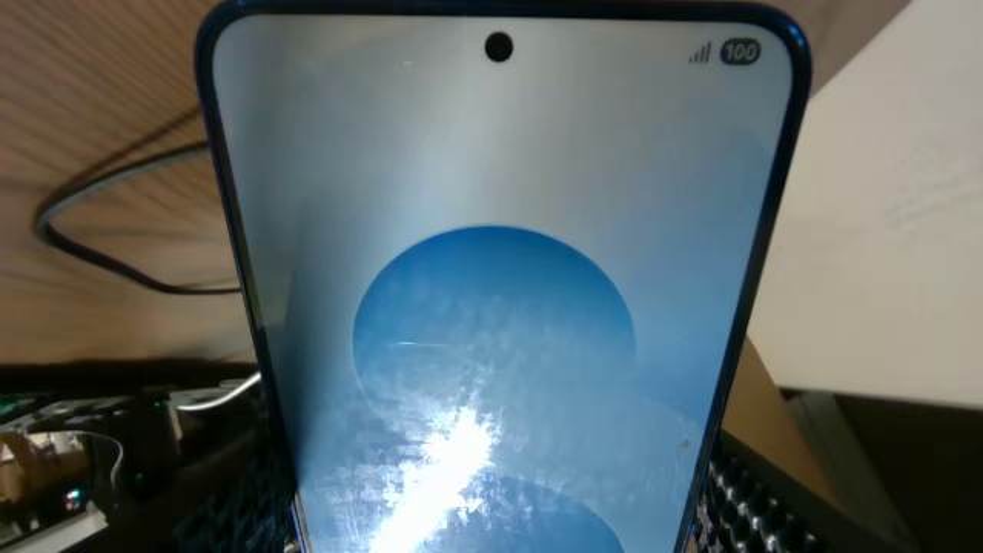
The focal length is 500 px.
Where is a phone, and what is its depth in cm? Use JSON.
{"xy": [503, 163], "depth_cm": 6.8}
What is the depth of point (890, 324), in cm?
57.1
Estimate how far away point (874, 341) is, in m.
0.609
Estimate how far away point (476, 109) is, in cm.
6.5
